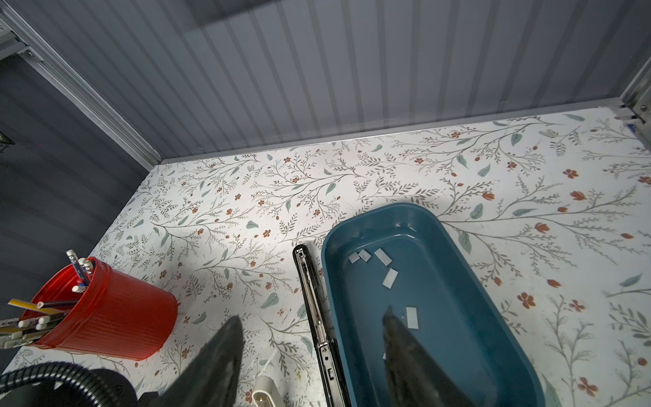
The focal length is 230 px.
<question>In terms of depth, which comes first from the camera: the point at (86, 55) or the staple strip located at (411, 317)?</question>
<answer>Looks like the staple strip located at (411, 317).</answer>
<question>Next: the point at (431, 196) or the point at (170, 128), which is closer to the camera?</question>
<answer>The point at (431, 196), I think.</answer>
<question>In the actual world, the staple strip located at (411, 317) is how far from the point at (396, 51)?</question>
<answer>I'd say 16.7 inches.</answer>
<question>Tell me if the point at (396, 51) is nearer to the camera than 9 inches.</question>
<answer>no</answer>
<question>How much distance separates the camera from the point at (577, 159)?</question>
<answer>That's 14.0 inches.</answer>
